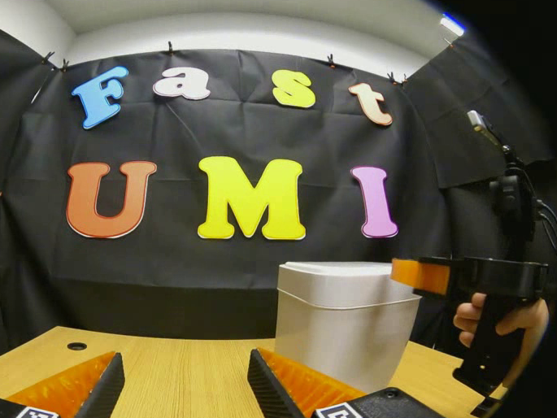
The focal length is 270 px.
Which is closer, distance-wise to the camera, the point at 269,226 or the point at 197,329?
the point at 197,329

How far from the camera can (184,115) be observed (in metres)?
0.804

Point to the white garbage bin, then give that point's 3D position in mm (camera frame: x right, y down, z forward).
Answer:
(343, 320), at (85, 138, 272)

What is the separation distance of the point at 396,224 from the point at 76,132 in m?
1.174

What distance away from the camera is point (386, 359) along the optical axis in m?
0.300

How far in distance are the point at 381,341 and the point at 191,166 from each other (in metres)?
0.714

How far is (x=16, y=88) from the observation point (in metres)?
0.494

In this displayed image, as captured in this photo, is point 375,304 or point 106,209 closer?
point 375,304

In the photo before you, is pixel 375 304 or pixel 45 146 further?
pixel 45 146

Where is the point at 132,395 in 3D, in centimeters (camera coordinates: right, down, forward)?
(-20.4, 33.5, 25.8)

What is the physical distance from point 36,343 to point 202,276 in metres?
0.499

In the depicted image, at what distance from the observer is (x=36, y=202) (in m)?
0.534

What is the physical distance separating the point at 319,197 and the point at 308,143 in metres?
0.236

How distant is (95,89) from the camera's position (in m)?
0.713

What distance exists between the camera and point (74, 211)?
58.3 cm

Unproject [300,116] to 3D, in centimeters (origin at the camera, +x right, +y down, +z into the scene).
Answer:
(11.1, -41.0, 97.6)

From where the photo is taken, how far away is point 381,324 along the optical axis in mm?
291

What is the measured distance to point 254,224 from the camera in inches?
30.67
